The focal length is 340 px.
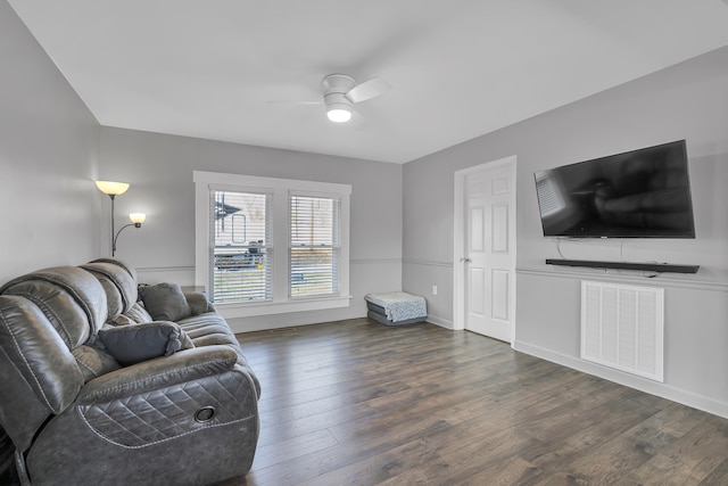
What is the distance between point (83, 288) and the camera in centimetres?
181

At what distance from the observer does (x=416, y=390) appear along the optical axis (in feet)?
8.93

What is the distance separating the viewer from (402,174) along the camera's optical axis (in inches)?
221

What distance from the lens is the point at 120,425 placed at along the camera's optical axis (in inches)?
55.9

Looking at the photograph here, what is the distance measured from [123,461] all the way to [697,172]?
3.82 metres

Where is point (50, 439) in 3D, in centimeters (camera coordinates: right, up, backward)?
(-121, -76, -132)

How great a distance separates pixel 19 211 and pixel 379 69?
2459mm

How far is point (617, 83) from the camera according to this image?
2.82 m

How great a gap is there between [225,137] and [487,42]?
10.4 ft

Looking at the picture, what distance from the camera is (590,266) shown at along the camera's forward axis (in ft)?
9.80

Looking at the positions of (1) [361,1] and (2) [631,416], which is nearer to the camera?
(1) [361,1]

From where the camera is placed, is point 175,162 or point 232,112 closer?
point 232,112

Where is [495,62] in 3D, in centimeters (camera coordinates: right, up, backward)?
(95, 130, -245)

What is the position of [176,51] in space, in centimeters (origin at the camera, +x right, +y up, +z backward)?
(-127, 130, -232)

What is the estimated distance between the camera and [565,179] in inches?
122

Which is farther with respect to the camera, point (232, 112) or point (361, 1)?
point (232, 112)

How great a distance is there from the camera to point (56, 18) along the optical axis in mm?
1990

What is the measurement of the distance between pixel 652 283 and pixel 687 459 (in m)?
1.26

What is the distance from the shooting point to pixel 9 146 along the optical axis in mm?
1888

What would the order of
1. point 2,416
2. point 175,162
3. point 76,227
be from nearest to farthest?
point 2,416 < point 76,227 < point 175,162

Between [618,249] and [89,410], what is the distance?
3658mm

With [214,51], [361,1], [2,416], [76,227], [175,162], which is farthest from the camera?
[175,162]

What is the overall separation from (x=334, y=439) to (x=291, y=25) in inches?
98.5
